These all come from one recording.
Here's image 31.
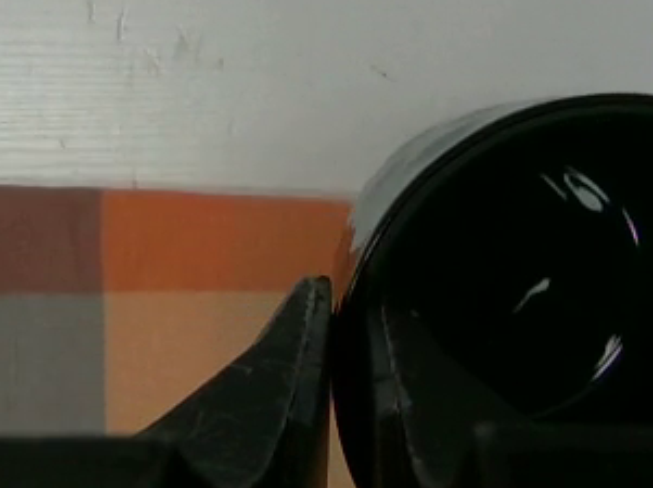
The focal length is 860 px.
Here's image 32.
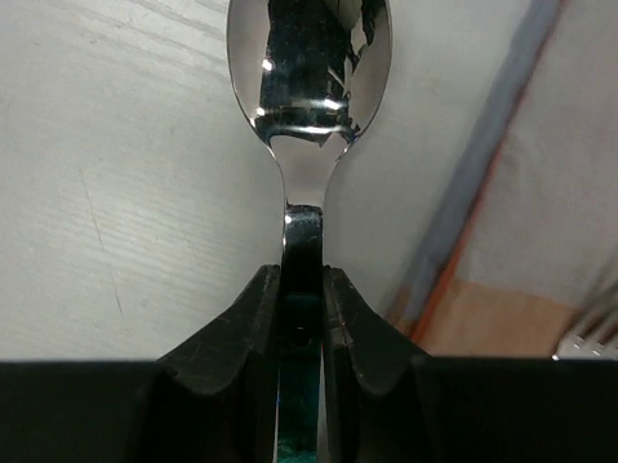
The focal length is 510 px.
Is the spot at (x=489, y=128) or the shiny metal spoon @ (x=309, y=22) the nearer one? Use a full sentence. In this photo, of the spot at (x=489, y=128) and the shiny metal spoon @ (x=309, y=22), the one closer to the camera is the shiny metal spoon @ (x=309, y=22).
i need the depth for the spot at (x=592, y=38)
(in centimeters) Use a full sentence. The camera sees the spot at (x=592, y=38) at a depth of 14.6 cm.
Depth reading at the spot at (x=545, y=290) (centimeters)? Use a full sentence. From where the picture was taken, the spot at (x=545, y=290) is about 16.1 cm away.
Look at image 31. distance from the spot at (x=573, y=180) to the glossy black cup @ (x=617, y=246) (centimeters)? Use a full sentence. The straight-line distance between the spot at (x=573, y=180) and the glossy black cup @ (x=617, y=246) is 1.9 cm.
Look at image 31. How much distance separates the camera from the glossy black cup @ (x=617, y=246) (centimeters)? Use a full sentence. The camera sees the glossy black cup @ (x=617, y=246) at a depth of 20.2 cm.
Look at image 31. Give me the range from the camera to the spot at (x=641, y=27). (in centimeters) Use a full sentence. In camera coordinates, the spot at (x=641, y=27) has a depth of 29.8 cm.
